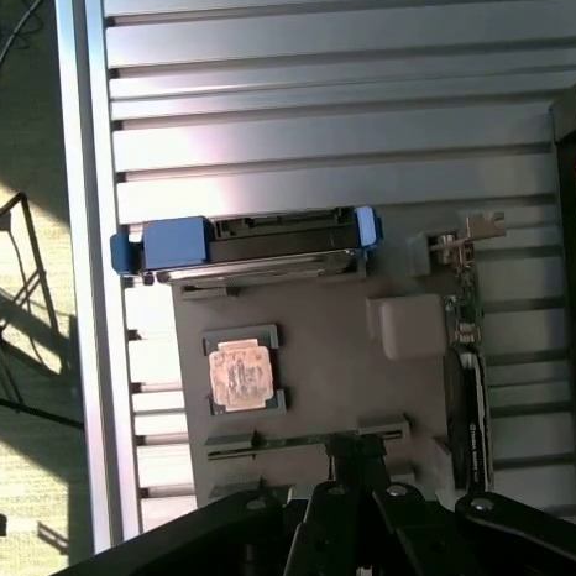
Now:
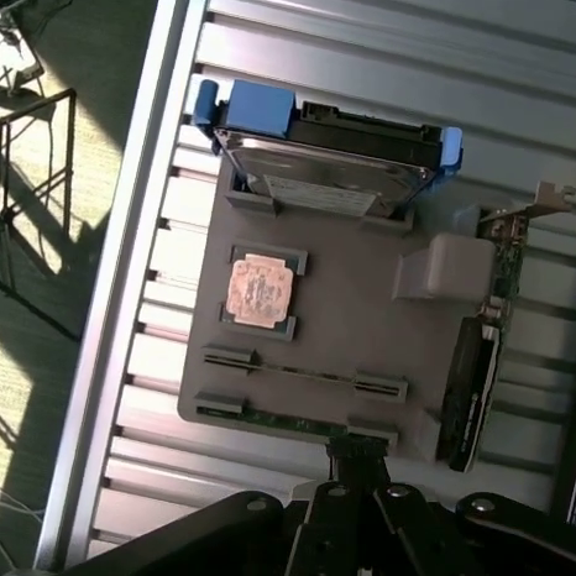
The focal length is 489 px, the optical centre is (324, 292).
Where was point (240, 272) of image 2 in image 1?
[217, 363]
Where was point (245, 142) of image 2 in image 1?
[172, 275]
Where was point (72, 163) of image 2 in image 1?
[42, 264]
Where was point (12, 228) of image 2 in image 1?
[3, 342]
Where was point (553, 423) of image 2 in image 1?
[560, 412]
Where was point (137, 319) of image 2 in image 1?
[135, 433]
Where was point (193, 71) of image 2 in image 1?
[117, 181]
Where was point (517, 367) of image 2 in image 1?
[511, 369]
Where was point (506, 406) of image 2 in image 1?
[510, 409]
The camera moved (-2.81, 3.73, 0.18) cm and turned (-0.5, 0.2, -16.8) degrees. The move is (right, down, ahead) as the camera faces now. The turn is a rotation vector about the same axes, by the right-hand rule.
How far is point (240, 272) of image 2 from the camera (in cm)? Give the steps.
Match in image 1: (217, 363)
Lens distortion: small
Without the rotation = (217, 363) rotated by (0.5, -0.2, 16.8) degrees = (200, 325)
Parallax in y = 325 − 272 = 53 px
Pixels from centre = 325 − 292 = 33 px
Depth = (focal length × move down − pixels from centre × move ahead) / parallax = (489 × 3.73 − 33 × 0.18) / 53 = (1823.97 − 5.94) / 53 = 1818.03 / 53 = 34.3 cm
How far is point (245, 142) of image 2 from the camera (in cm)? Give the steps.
Match in image 1: (172, 275)
Lens distortion: small
Without the rotation = (172, 275) rotated by (0.5, -0.2, 16.8) degrees = (182, 227)
Parallax in y = 227 − 142 = 85 px
Pixels from centre = 227 − 292 = -65 px
Depth = (focal length × move down − pixels from centre × move ahead) / parallax = (489 × 3.73 − (-65) × 0.18) / 85 = (1823.97 − (-11.7)) / 85 = 1835.67 / 85 = 21.6 cm
